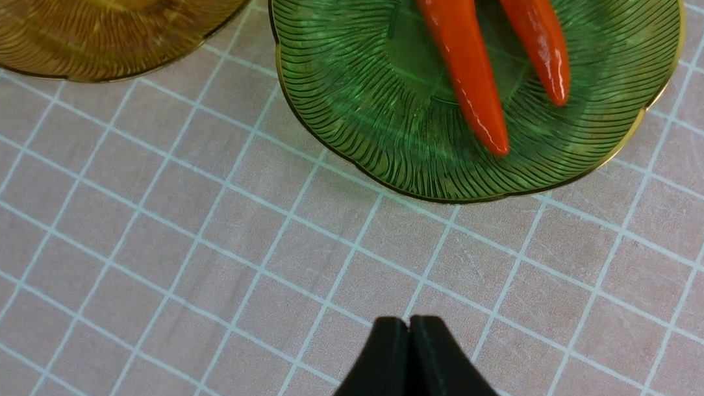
Query: Depth reading at the spot at pixel (x=284, y=307)? [meters]
Result: 0.374 m
Query: Find the distance between the spot at pixel (x=264, y=341) and the camera. [meters]
Result: 0.371 m
Query: What is the distance between the camera and the spot at pixel (x=559, y=252)? [meters]
Result: 0.358 m
Query: Find the depth of the spot at pixel (x=460, y=154). [meters]
Result: 0.378 m
Query: how far is it the spot at pixel (x=432, y=16) to the spot at pixel (x=547, y=268)
[meters]
Result: 0.174 m
